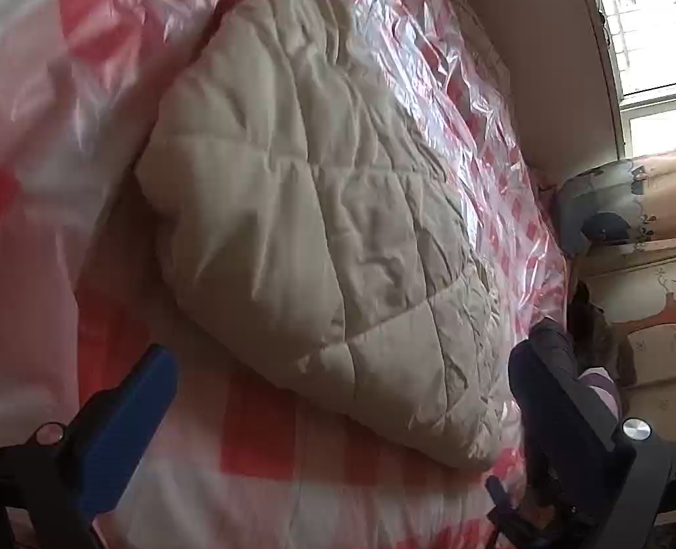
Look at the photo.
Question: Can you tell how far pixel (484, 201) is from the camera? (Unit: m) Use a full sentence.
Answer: The range from the camera to pixel (484, 201) is 0.764 meters.

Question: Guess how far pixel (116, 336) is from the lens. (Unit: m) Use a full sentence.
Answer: Measured from the camera, pixel (116, 336) is 0.155 meters away.

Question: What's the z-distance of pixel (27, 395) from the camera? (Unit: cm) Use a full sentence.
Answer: The distance between the lens and pixel (27, 395) is 11.2 centimeters.

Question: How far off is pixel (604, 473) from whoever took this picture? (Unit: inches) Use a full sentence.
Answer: The camera sees pixel (604, 473) at a depth of 2.4 inches.

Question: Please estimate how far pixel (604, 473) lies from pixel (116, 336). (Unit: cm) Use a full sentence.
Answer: Pixel (604, 473) and pixel (116, 336) are 17.5 centimeters apart.

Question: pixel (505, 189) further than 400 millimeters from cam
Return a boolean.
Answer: true

